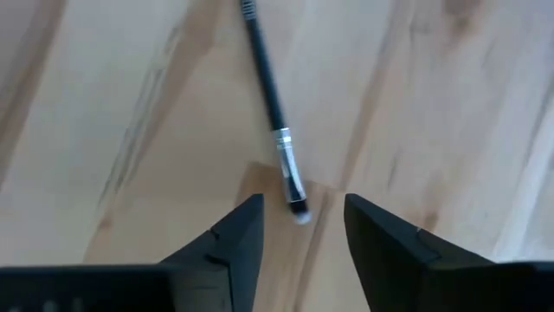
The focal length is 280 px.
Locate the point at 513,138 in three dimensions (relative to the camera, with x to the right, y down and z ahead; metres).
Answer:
(0.108, -0.008, 0.129)

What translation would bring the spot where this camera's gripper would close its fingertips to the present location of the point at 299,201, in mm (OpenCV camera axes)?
(-3, 0, 8)

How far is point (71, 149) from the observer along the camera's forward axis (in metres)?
0.110

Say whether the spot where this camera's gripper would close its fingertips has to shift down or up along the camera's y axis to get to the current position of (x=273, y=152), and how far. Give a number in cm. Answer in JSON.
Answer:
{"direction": "up", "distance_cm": 2.0}

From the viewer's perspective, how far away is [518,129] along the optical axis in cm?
12.9

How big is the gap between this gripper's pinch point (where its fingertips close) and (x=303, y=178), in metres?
0.014

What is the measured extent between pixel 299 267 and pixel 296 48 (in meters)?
0.093

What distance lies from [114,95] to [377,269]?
11.4 cm

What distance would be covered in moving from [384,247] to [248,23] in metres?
0.098

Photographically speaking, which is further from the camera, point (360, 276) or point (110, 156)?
point (110, 156)

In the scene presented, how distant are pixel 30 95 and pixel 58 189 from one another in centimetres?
3.8

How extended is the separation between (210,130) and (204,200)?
0.029m

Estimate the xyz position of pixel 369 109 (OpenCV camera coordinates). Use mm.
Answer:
(38, -20, 122)

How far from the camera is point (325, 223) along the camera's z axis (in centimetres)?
12.1

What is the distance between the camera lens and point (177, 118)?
11.4 centimetres

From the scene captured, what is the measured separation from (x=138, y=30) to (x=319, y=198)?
0.101m

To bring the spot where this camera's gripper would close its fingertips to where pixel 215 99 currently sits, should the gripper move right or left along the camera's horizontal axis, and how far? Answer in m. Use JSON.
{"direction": "left", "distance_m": 0.038}

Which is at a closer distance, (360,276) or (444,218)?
(360,276)

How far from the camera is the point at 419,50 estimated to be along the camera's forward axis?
12.4cm

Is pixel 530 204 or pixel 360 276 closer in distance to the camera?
pixel 360 276

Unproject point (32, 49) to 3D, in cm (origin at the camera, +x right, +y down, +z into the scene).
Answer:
(-9.7, -4.1, 10.8)

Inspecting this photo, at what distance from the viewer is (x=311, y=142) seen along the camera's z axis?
0.393 ft

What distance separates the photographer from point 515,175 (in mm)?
129

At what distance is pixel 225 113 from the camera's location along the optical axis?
11.6 cm

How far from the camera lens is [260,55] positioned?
0.116 meters
